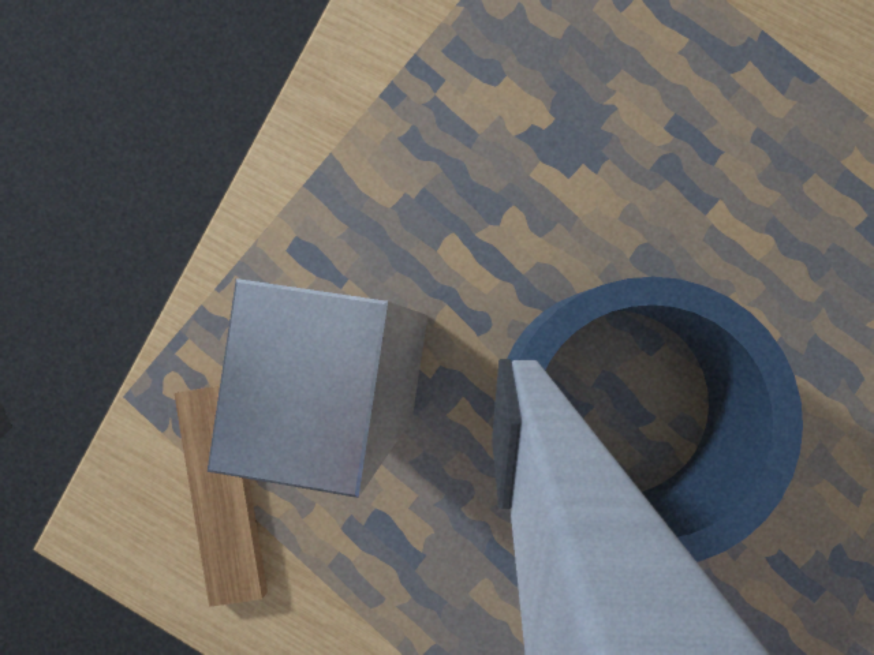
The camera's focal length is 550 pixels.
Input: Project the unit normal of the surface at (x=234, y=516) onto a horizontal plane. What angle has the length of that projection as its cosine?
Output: 90°
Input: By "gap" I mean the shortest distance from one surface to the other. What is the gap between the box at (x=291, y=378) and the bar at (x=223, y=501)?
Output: 0.041 m
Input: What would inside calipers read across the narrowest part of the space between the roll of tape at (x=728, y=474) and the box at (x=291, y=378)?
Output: 0.034 m
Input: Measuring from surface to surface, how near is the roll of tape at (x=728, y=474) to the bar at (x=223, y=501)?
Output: 0.110 m
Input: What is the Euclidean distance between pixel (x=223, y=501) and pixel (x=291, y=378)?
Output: 0.136 m
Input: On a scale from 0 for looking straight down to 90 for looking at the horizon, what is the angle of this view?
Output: 4°
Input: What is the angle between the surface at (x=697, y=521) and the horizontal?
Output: 90°
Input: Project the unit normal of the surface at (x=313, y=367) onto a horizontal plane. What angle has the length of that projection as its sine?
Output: 0°
